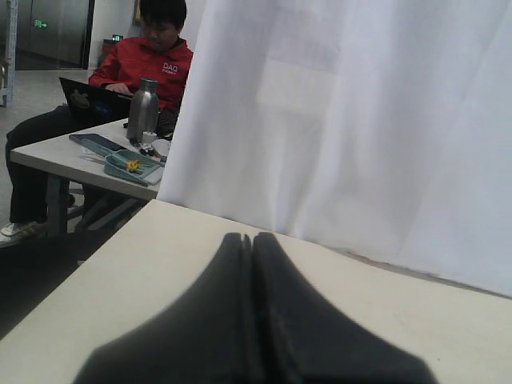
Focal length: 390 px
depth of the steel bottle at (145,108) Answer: around 0.991 m
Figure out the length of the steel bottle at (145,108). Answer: around 0.177 m
